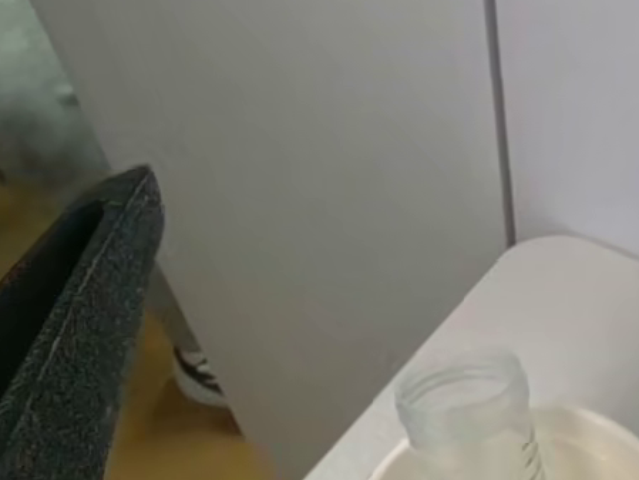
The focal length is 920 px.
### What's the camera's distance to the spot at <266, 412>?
I'd say 39.3 inches.

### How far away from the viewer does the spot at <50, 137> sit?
The spot at <50, 137> sits about 42.2 inches away.

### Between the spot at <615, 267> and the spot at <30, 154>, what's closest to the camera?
The spot at <615, 267>, by the look of it.

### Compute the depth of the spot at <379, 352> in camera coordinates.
It's roughly 26.7 inches from the lens.

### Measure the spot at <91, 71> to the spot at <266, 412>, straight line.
It comes to 17.1 inches.

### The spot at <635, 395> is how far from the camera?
Somewhere near 13.6 inches.

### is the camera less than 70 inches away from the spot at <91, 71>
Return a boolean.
True

